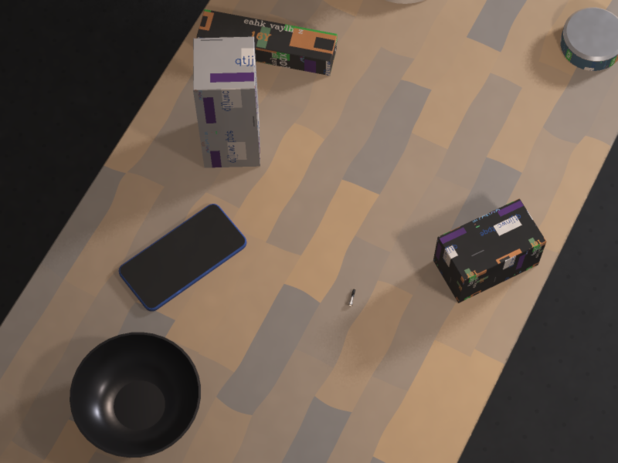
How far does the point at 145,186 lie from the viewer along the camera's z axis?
1945 mm

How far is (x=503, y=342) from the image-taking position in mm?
1855

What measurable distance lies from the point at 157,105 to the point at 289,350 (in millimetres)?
393

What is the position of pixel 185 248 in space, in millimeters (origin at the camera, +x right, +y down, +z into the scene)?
(-158, 21, 1899)

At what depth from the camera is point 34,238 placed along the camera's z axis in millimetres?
2596

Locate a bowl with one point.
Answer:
(135, 394)

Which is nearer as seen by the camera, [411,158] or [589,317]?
[411,158]

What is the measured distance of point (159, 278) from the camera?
188.2cm

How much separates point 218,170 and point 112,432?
1.241 ft

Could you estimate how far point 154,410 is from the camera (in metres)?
1.81

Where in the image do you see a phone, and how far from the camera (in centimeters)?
(182, 257), 189.4 centimeters

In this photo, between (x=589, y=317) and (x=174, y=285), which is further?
(x=589, y=317)

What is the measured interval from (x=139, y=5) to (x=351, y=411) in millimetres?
1228

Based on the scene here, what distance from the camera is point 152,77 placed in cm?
272.9

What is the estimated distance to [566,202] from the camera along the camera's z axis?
193.4 cm

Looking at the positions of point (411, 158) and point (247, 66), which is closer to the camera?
point (247, 66)

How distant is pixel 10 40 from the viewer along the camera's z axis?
108.75 inches

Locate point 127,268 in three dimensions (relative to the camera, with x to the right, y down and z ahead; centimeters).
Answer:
(-23.1, 4.7, 188.8)

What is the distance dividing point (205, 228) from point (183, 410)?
246mm
